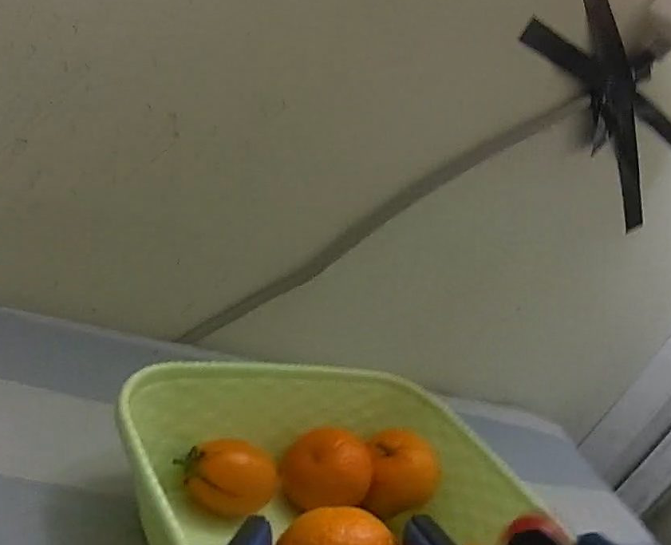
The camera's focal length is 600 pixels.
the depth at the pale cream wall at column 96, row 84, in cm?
25.5
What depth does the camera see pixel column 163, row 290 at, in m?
0.323
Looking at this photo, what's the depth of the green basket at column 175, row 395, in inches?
8.3
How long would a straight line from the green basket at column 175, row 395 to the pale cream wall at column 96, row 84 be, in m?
0.152
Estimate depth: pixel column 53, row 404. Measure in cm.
23.6
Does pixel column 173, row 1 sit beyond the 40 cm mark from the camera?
no
